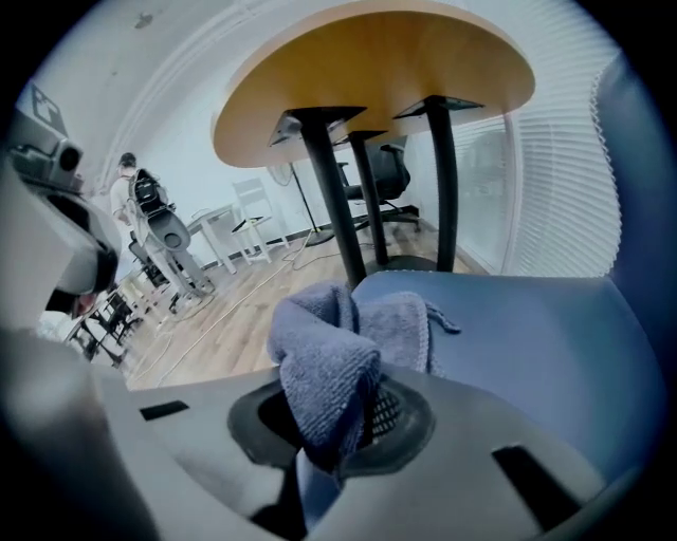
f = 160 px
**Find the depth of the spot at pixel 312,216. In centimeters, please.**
180.8

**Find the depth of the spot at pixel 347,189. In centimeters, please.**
108.6

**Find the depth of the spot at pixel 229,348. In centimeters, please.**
73.5

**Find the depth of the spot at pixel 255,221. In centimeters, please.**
146.6

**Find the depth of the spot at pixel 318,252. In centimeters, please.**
141.3

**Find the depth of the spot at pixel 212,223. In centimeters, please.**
173.7

